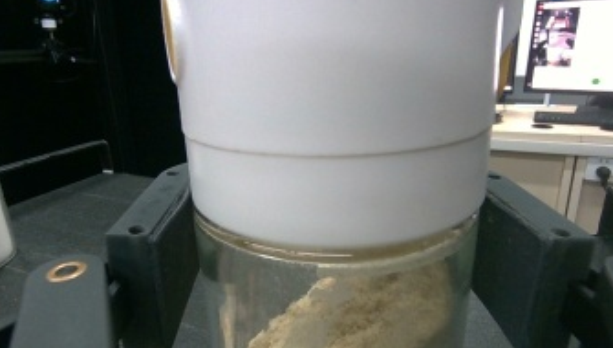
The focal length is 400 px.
In this image, the depth of the spot at pixel x=591, y=196 is roughly 146 cm.
The direct distance between the spot at pixel x=535, y=233 and the spot at pixel x=582, y=209 works out to 171 cm.
In camera coordinates, the spot at pixel x=535, y=233 has a depth of 7 cm.
Compared with the spot at pixel x=467, y=259, the spot at pixel x=537, y=2 is farther from the lens by 175 cm.
Along the camera's viewing axis, the spot at pixel x=52, y=72 is 131 cm out.
In this image, the depth of the spot at pixel x=551, y=173 is roughly 149 cm.
From the lens, the spot at pixel x=582, y=209 is about 148 cm away.
